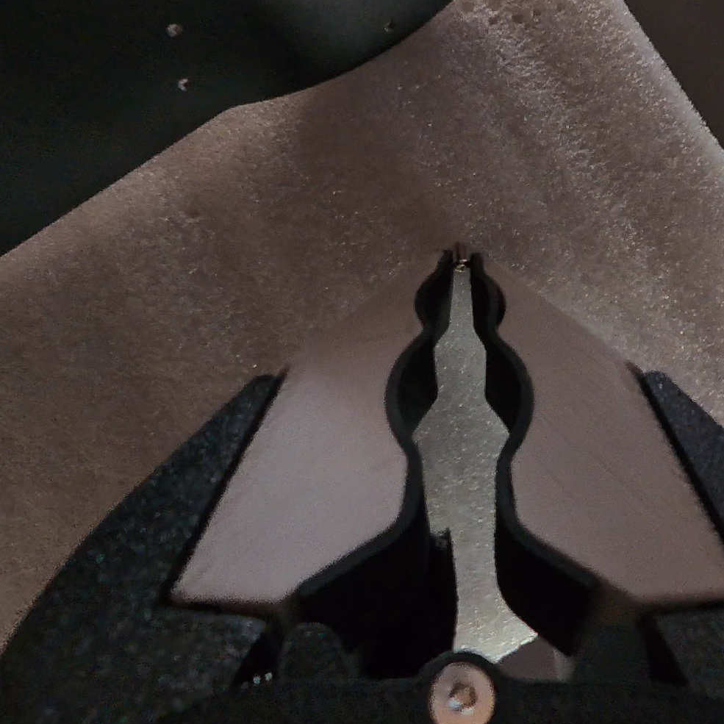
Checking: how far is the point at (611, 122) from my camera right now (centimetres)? Maybe 14.9 cm.
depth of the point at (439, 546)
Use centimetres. About 14.6 cm.
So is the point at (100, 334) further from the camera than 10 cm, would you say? yes
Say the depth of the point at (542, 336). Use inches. I'd estimate 3.9 in.
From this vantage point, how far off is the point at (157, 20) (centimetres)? 12.6 cm or so.
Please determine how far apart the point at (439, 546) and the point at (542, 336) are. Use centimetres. ~6.9 cm
